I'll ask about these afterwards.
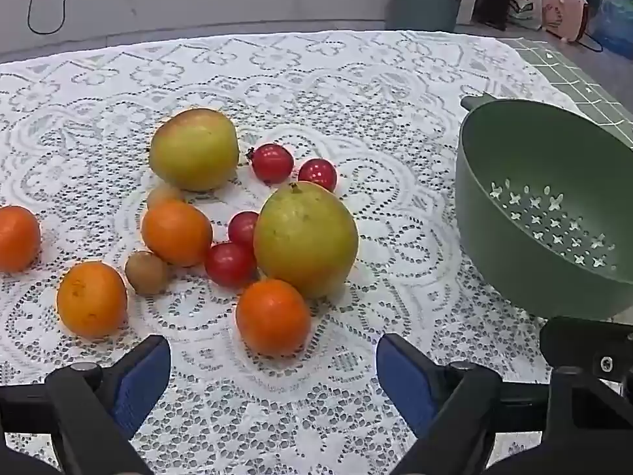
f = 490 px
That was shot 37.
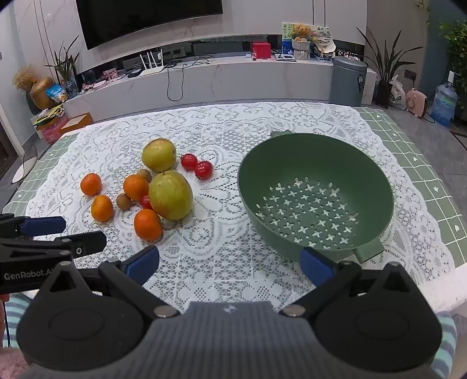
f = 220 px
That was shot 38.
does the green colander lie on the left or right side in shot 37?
right
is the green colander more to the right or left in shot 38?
right
